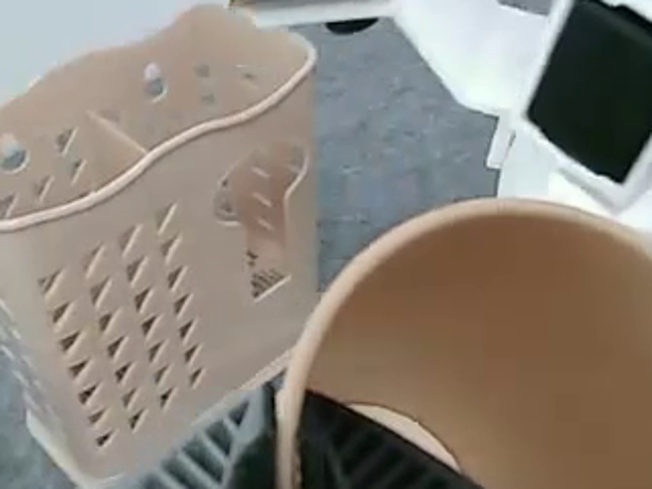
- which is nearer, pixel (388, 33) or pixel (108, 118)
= pixel (108, 118)
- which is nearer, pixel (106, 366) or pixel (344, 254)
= pixel (106, 366)
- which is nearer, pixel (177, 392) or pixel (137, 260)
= pixel (137, 260)
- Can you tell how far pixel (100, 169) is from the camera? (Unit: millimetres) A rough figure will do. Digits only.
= 396
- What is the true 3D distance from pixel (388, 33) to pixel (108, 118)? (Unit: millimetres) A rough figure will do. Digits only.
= 342
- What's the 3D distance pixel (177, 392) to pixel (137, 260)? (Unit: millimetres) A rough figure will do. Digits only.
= 83
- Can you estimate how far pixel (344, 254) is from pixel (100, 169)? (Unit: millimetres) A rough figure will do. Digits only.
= 159
